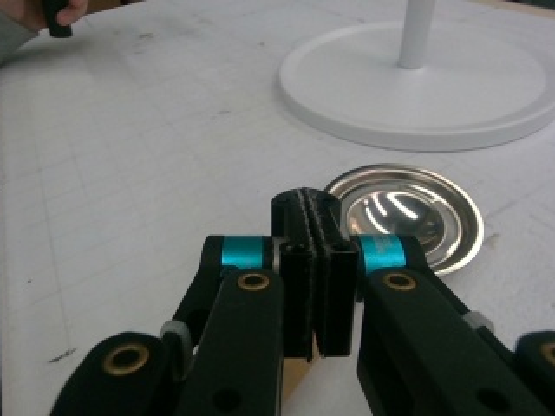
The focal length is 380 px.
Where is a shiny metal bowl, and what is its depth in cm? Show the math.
Location: (399, 200)
Edge pixels: (335, 180), (481, 243)
Size in the image = sqrt((481 - 335)**2 + (243 - 180)**2) = 159 px
Actual size ~ 7.3 cm
Depth = focal length * actual size / size in the image = 380 * 7.3 / 159 = 17.4 cm
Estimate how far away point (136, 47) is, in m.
0.43
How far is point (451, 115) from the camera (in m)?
0.23
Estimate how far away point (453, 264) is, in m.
0.16
